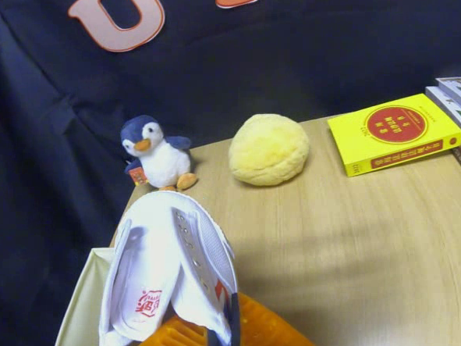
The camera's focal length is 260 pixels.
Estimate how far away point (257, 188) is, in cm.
51.9
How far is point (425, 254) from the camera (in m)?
0.283
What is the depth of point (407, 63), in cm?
45.6
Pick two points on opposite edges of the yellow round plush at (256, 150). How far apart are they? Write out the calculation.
Actual span ≈ 15.2 cm
Edge pixels: (228, 150), (309, 150)
Span in pixels = 309 − 228 = 81 px
